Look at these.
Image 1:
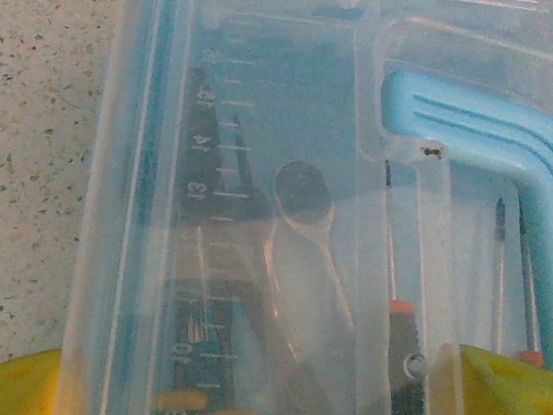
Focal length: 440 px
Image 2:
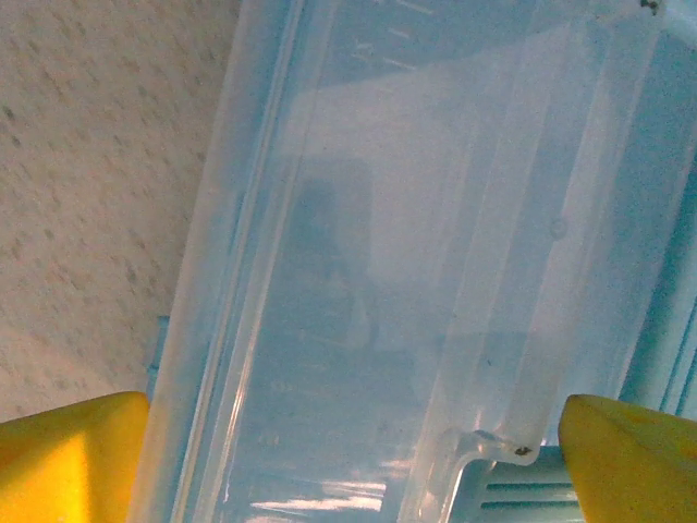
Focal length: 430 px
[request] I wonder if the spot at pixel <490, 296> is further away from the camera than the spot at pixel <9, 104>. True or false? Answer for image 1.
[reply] False
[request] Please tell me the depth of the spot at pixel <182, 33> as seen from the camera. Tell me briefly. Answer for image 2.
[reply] Estimated at 18.3 centimeters.
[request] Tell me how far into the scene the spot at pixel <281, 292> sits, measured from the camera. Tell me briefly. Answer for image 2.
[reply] Approximately 18.8 centimeters.
